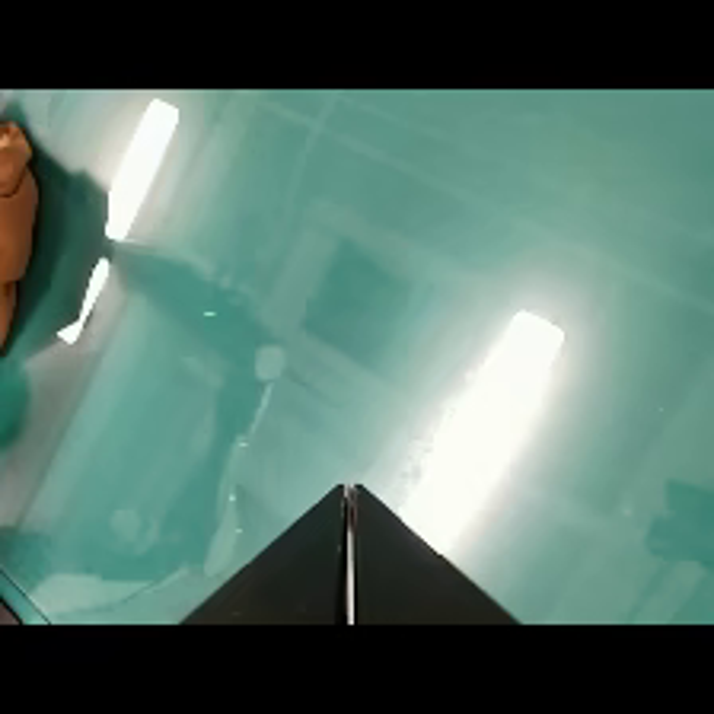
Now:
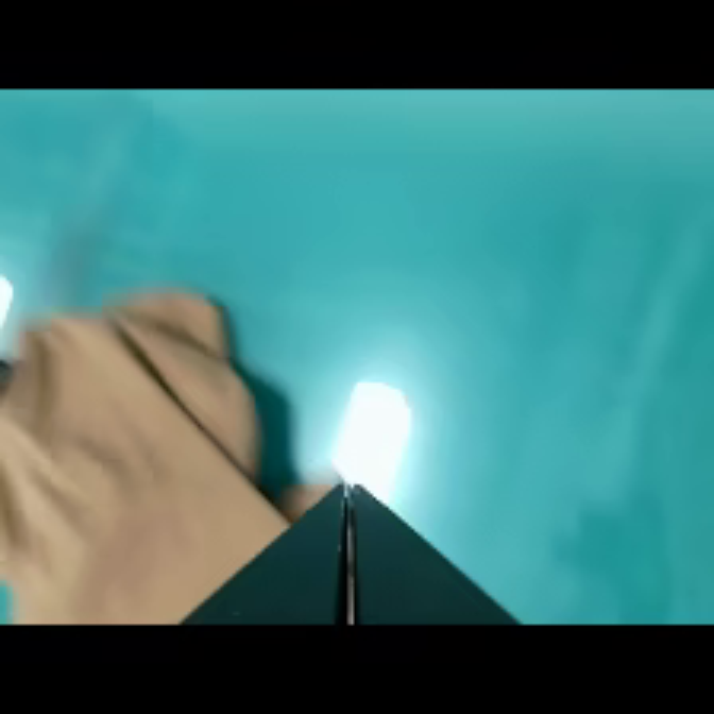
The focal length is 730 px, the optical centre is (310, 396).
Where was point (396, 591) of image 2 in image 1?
on the gripper
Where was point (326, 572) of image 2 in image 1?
on the gripper
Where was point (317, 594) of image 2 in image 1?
on the gripper
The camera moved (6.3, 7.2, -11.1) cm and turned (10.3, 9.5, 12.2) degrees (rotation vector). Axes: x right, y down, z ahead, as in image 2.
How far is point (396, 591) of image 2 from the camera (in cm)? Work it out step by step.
Same point in image 1: it moves with the camera, so can't triangulate
Estimated depth ≈ 11.5 cm
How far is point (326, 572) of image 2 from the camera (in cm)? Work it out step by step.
Same point in image 1: it moves with the camera, so can't triangulate
Estimated depth ≈ 12.2 cm
